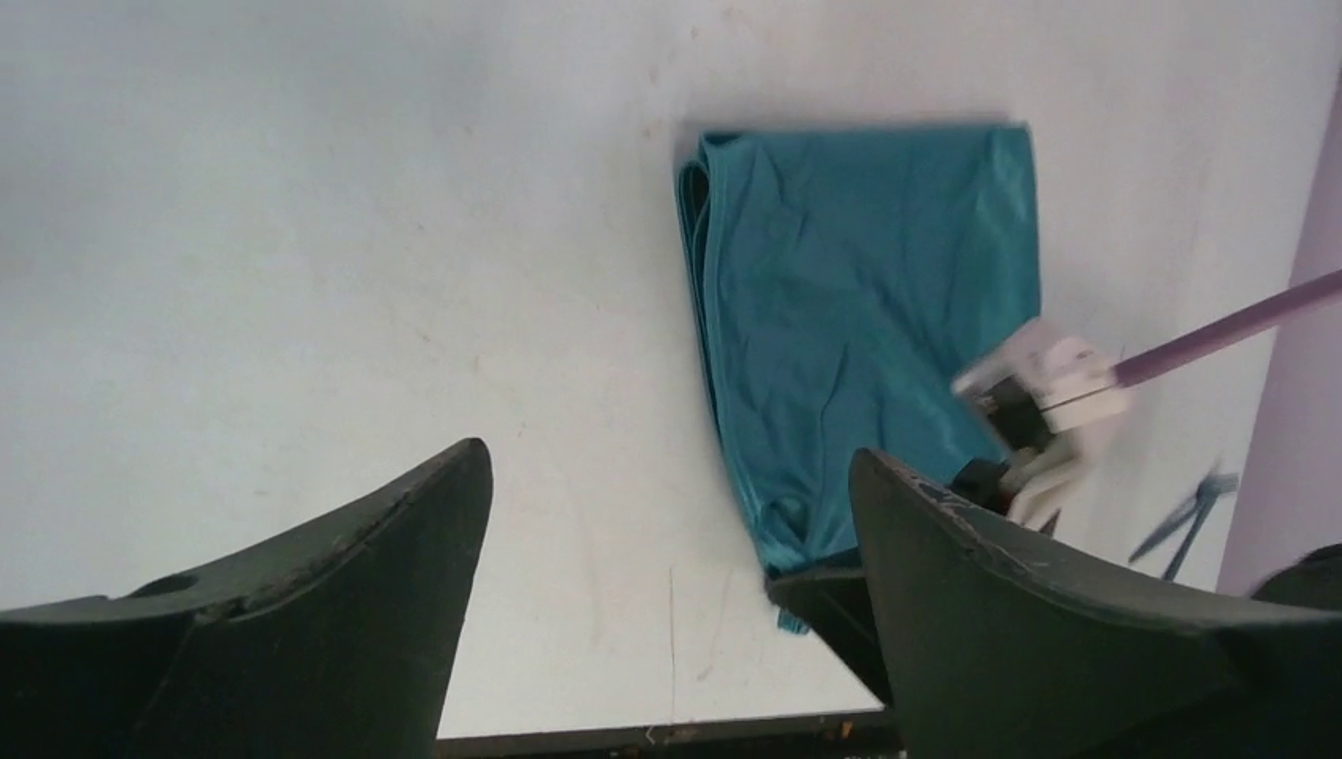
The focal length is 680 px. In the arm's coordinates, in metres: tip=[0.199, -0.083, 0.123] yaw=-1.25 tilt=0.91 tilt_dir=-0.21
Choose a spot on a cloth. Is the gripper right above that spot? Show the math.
Cloth: at (860, 233)
Where the gripper would land: (494, 397)
Gap right in the picture ≈ 0.182 m
Gap up in the picture ≈ 0.066 m
Picture right, in the arm's axes = (cos(yaw), sin(yaw)) = (cos(-1.25), sin(-1.25)) = (0.315, -0.949)
Picture up, in the arm's axes = (-sin(yaw), cos(yaw)) = (0.949, 0.315)
Move = gap right * picture right + gap up * picture up = 0.182 * (0.315, -0.949) + 0.066 * (0.949, 0.315) = (0.120, -0.152) m
Target = tip + move = (0.199, -0.083) + (0.120, -0.152) = (0.319, -0.235) m
Distance to move = sqrt(0.120^2 + (-0.152)^2) = 0.194 m
Lined up (within 0.02 m)? 0.194 >= 0.02, so no
